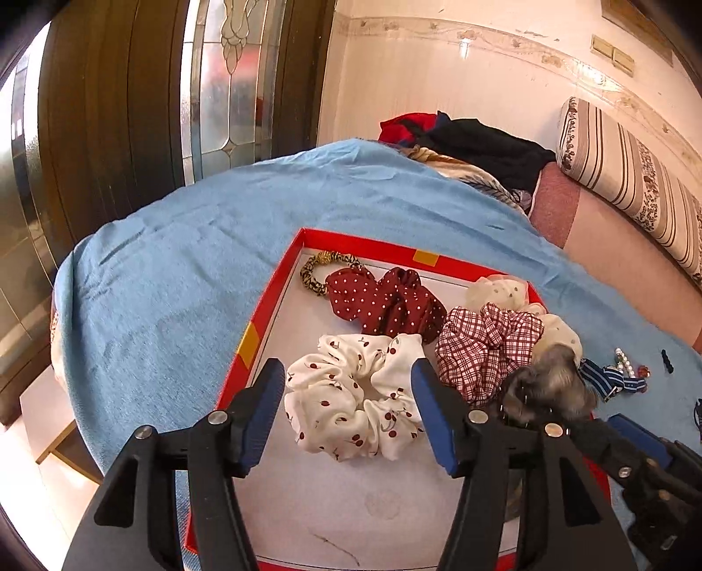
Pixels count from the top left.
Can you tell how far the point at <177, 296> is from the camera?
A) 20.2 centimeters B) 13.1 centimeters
A)
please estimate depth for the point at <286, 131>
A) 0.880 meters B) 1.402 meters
A)
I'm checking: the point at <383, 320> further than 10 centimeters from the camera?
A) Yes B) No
A)
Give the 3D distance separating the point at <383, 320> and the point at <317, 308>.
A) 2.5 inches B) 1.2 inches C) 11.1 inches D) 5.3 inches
A)
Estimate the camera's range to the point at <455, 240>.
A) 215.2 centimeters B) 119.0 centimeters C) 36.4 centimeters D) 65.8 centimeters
C)
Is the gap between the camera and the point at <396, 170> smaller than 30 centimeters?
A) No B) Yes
A)
